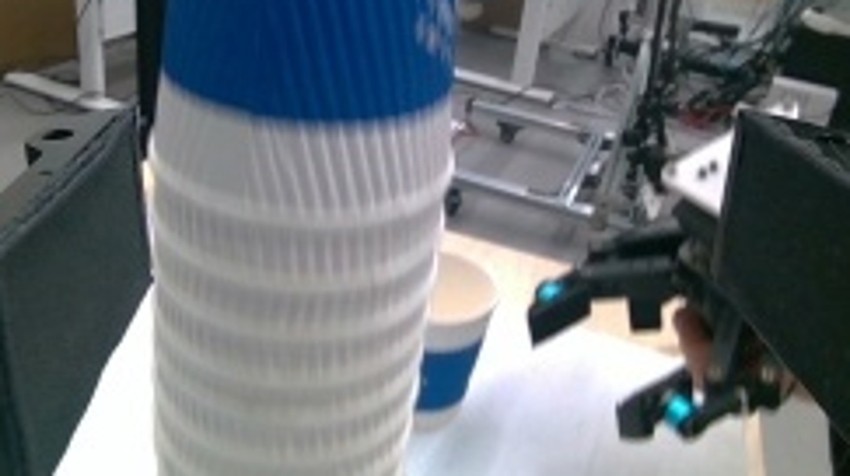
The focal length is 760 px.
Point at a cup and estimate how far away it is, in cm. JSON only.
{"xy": [463, 292], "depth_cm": 46.8}
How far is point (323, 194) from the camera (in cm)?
16.8
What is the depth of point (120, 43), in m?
2.76
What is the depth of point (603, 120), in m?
2.69
